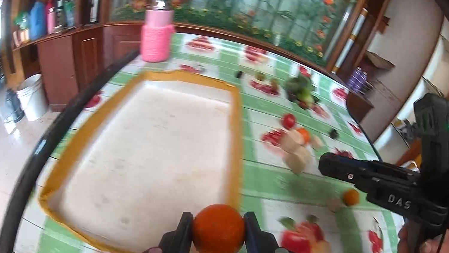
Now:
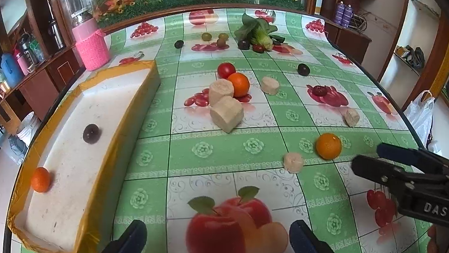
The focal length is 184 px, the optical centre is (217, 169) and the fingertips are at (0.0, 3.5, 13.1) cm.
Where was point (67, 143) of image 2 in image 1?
[131, 129]
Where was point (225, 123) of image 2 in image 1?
[301, 167]
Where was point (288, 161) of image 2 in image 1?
[330, 203]
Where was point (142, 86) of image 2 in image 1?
[232, 108]
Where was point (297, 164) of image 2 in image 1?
[335, 205]
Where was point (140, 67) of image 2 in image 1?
[222, 86]
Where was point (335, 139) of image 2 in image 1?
[356, 194]
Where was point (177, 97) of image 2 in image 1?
[252, 129]
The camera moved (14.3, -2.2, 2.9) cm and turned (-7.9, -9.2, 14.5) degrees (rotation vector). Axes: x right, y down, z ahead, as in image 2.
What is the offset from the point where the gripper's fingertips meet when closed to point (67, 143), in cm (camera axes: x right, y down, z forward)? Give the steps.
Match in image 1: (131, 129)
Lens distortion: too large to triangulate
Depth by eye ≈ 21.8 cm
Right of the camera ≈ -23.9 cm
Down from the camera ≈ -4.2 cm
Offset = (right, down, depth) - fingertips = (-23.9, -4.2, 21.8) - (0.0, 3.5, 13.1) = (-23.9, -7.7, 8.7) cm
Is that point where the fingertips would close? no
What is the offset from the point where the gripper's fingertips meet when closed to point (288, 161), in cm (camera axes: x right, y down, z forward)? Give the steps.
Match in image 1: (330, 203)
Lens distortion: too large to triangulate
Depth by eye ≈ 17.8 cm
Right of the camera ≈ 7.4 cm
Down from the camera ≈ -0.8 cm
Offset = (right, down, depth) - fingertips = (7.4, -0.8, 17.8) - (0.0, 3.5, 13.1) = (7.4, -4.3, 4.7) cm
Is that point where the fingertips would close? no
